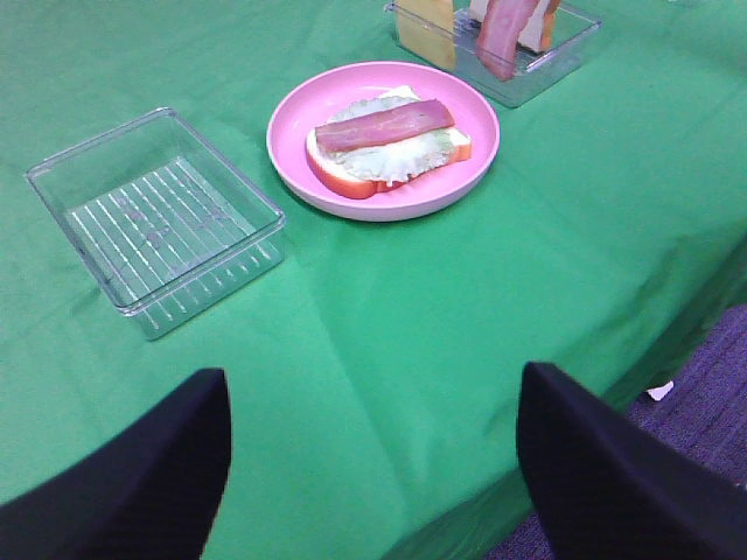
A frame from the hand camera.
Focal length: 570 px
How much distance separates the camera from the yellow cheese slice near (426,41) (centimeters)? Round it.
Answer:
about 63 cm
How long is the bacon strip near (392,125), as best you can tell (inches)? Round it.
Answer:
about 5 in
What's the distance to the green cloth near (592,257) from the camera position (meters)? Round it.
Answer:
about 0.46 m
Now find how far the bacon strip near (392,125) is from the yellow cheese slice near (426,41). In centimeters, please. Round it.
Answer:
about 16 cm
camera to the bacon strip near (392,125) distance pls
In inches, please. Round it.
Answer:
about 21 in
